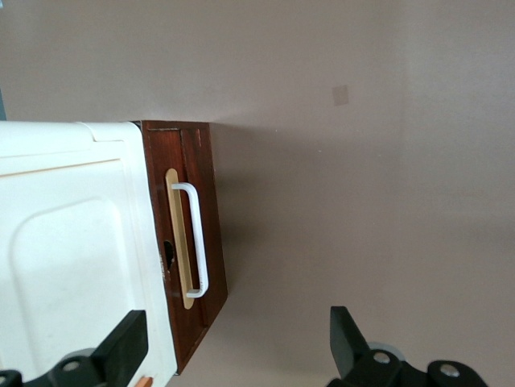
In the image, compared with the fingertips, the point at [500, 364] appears lower.
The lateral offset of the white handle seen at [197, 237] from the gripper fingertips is 3 inches left.
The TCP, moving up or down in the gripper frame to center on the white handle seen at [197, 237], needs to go 2 inches down.
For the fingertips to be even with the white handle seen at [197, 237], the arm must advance 10 inches.
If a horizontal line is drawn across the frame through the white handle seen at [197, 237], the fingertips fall below it.
